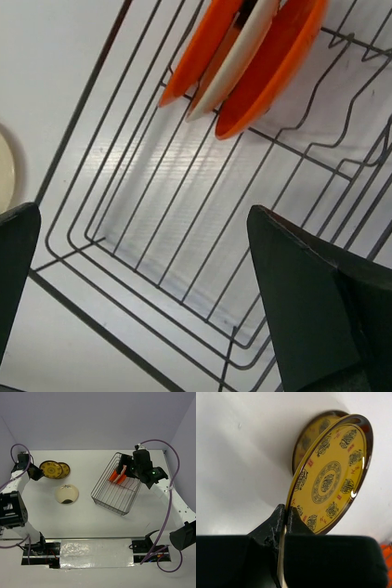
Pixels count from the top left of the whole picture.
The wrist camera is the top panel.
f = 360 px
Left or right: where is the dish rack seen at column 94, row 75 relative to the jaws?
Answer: left
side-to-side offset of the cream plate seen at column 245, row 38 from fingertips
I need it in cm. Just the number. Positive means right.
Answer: 6.6
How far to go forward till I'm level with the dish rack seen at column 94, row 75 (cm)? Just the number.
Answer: 27.8
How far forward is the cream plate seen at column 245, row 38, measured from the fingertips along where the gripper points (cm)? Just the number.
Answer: 14.0
